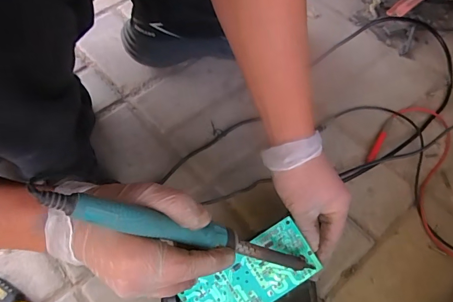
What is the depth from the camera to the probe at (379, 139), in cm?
52.5
